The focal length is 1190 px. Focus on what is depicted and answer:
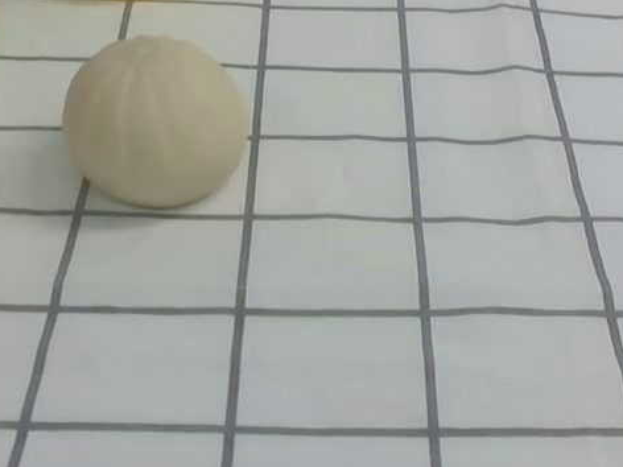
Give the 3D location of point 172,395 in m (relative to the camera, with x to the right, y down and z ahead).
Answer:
(-0.034, 0.039, 0.287)

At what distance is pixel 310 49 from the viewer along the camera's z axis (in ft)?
1.353

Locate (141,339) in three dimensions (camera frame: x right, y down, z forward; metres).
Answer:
(-0.043, 0.027, 0.301)

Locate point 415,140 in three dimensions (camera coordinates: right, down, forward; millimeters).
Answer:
(32, -28, 371)

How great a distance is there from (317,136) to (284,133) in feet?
0.033

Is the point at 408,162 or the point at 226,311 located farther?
the point at 408,162

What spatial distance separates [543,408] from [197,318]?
0.090 meters

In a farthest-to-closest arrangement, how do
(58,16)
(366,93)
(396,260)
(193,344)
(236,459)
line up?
1. (58,16)
2. (366,93)
3. (396,260)
4. (193,344)
5. (236,459)

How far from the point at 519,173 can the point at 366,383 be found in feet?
0.328

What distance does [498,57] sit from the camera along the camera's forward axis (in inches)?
16.11

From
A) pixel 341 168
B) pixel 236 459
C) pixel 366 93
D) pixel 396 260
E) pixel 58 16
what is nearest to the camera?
pixel 236 459

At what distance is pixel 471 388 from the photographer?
0.948 feet

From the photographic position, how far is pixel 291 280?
1.048 feet

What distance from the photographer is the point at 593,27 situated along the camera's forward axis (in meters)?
0.426

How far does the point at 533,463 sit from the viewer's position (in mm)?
271

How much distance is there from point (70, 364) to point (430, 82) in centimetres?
16.4

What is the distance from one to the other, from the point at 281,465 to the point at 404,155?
127 millimetres

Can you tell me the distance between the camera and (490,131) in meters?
0.375

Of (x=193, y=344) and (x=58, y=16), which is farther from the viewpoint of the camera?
(x=58, y=16)

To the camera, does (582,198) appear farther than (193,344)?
Yes

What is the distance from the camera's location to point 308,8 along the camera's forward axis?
0.433 meters

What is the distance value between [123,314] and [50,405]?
35mm

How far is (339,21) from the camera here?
42.7cm
